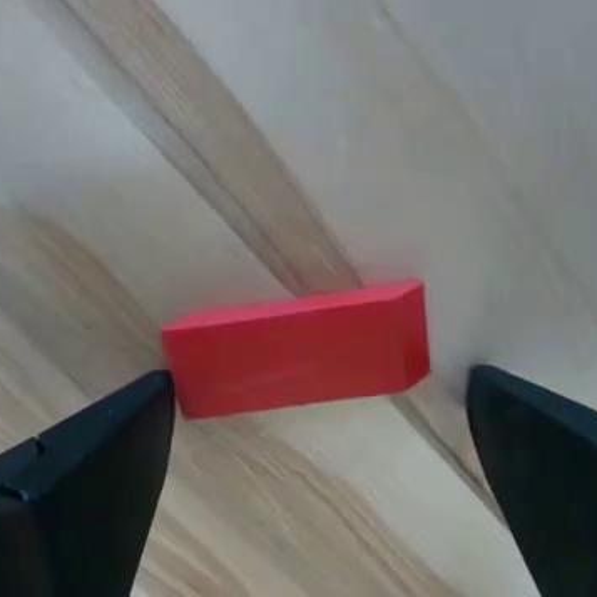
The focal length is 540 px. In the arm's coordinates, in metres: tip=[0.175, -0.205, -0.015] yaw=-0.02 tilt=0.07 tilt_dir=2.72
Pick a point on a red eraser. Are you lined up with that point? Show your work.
Red eraser: pixel (333, 346)
Spot straight below the gripper: (322, 395)
Gap right in the picture ~ 0.001 m
Gap up in the picture ~ 0.016 m
Picture right, in the arm's axes = (cos(yaw), sin(yaw)) = (cos(-0.02), sin(-0.02)) = (1.000, -0.020)
Picture up, in the arm's axes = (-sin(yaw), cos(yaw)) = (0.020, 1.000)
Move = gap right * picture right + gap up * picture up = 0.001 * (1.000, -0.020) + 0.016 * (0.020, 1.000) = (0.001, 0.016) m
New position = tip + move = (0.175, -0.205) + (0.001, 0.016) = (0.176, -0.189) m
Distance to move = sqrt(0.001**2 + 0.016**2) = 0.016 m
Lined up (within 0.02 m)? 0.016 < 0.02, so yes
